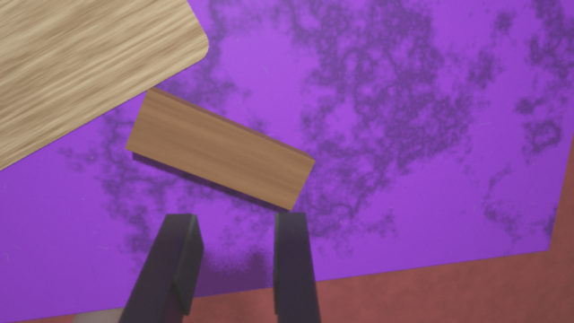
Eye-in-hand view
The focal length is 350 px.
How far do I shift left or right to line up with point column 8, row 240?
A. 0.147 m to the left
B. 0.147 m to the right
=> A
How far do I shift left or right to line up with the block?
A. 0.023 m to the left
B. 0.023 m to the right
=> A
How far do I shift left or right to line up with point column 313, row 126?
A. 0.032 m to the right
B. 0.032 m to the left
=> A
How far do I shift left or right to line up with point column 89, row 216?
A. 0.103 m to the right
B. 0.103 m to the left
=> B
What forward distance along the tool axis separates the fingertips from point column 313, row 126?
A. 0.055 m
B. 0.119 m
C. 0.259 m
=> B
